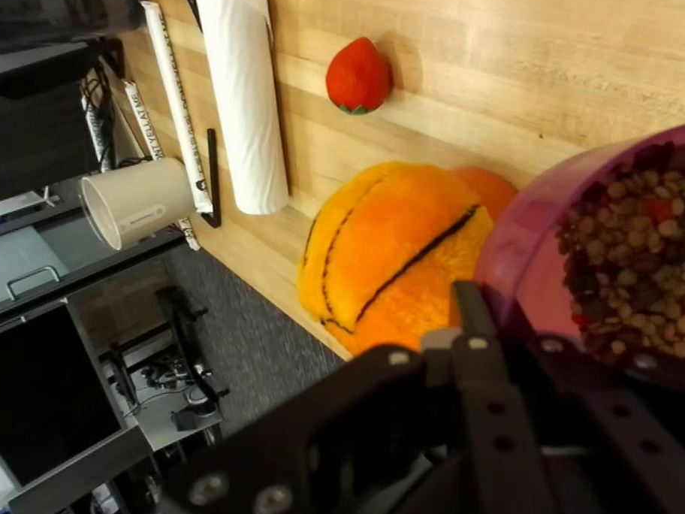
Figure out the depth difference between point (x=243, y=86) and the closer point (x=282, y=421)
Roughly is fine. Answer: About 38cm.
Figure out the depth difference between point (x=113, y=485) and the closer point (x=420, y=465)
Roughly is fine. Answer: About 466cm.
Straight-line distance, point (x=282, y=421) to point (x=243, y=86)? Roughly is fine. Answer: About 42cm.
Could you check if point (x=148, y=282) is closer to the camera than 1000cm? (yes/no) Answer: Yes.
